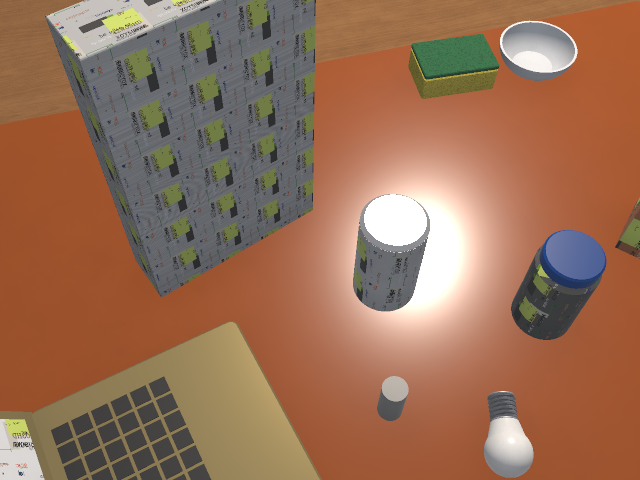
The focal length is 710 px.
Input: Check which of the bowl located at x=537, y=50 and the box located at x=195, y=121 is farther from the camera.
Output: The bowl is further away.
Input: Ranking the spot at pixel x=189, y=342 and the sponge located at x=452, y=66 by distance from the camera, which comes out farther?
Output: The sponge located at x=452, y=66 is further away.
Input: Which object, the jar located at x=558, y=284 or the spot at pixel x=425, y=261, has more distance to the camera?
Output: The spot at pixel x=425, y=261.
